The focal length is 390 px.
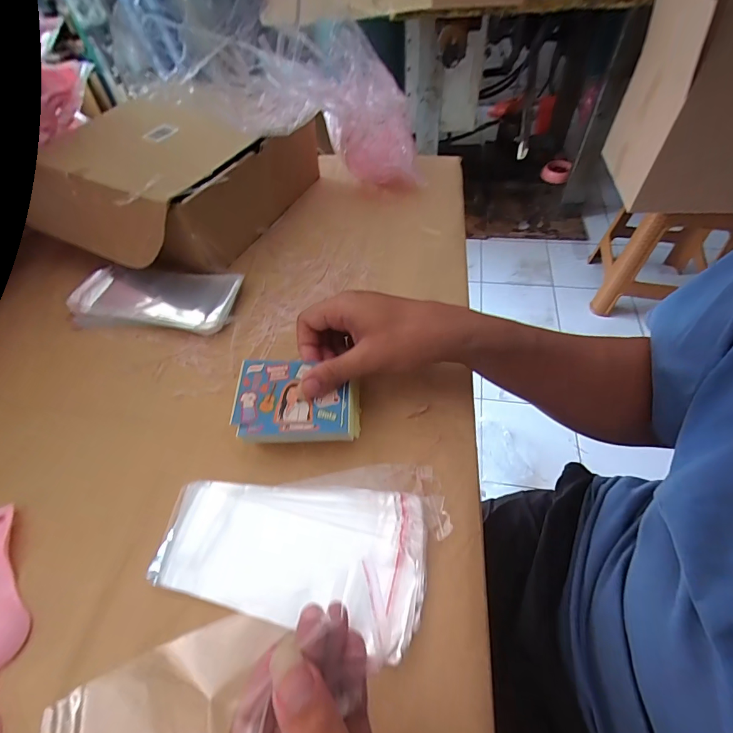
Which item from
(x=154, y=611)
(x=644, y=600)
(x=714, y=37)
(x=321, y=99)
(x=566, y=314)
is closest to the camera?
(x=154, y=611)

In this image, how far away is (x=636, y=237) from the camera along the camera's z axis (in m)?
1.427

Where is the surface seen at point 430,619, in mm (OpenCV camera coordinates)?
(42, 167, 257)

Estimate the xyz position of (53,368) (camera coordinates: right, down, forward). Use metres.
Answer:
(-0.331, 0.002, 0.412)

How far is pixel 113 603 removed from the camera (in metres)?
0.273

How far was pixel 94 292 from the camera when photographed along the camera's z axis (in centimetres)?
45.6

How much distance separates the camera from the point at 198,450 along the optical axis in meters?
0.344

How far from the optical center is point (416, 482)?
311 millimetres

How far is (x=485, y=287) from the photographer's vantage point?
178.8 centimetres

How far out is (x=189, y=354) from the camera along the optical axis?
40.1 cm

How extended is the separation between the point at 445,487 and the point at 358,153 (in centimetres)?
43.6

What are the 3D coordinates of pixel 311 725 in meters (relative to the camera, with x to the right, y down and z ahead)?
(-0.023, 0.151, 0.164)

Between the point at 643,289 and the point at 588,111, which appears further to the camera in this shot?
the point at 588,111

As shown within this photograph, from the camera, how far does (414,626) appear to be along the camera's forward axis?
25.2cm

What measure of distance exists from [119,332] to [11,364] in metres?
0.119

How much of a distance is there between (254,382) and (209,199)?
22.6 cm

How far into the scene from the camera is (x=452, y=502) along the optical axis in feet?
0.986

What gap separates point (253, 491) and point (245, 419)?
0.193 feet

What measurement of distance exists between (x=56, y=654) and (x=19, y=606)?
1.94 inches

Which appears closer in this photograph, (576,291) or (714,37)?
(714,37)

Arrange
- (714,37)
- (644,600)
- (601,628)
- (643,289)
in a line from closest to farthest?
(644,600), (601,628), (714,37), (643,289)

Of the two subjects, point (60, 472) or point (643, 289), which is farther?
point (643, 289)

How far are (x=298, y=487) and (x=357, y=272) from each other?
25.7cm
